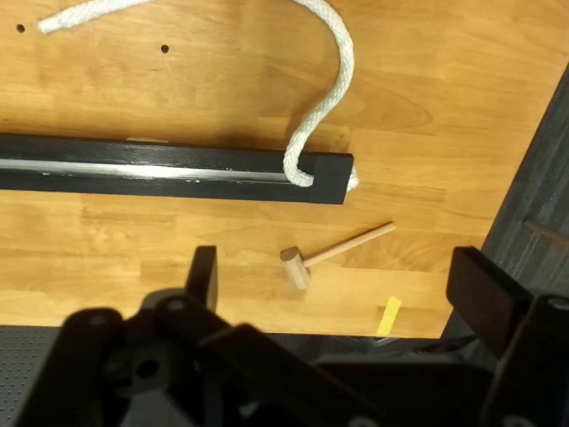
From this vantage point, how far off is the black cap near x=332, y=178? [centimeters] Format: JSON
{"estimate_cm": 57.1}
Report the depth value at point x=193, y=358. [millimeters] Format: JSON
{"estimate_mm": 98}
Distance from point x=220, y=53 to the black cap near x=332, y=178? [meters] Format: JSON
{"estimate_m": 0.209}
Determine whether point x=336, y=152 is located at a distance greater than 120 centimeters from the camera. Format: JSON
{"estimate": false}
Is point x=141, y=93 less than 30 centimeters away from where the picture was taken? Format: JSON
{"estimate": false}
